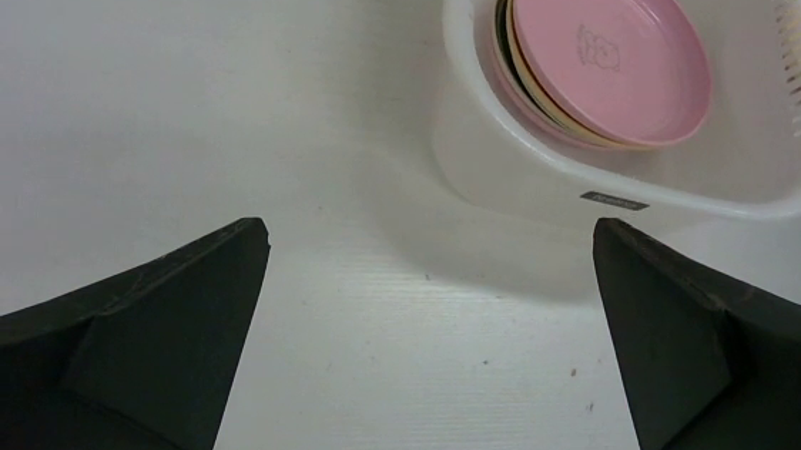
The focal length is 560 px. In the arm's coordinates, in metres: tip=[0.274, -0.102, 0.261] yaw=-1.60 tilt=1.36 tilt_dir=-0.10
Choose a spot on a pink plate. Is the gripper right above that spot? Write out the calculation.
Pink plate: pixel (613, 47)
Going straight down, the gripper lands at: (337, 355)
Offset right in the image ≈ 0.211 m
Offset up in the image ≈ 0.258 m
Image right, in the arm's axes = (cos(yaw), sin(yaw)) = (cos(-1.60), sin(-1.60)) = (-0.029, -1.000)
Image up, in the arm's axes = (-sin(yaw), cos(yaw)) = (1.000, -0.029)
Move = offset right × image right + offset up × image up = 0.211 × (-0.029, -1.000) + 0.258 × (1.000, -0.029) = (0.252, -0.218) m
Target = tip + move = (0.274, -0.102) + (0.252, -0.218) = (0.526, -0.320) m
Length of the move = √(0.252² + (-0.218)²) = 0.333 m
Lined up (within 0.02 m)? 0.333 ≥ 0.02, so no
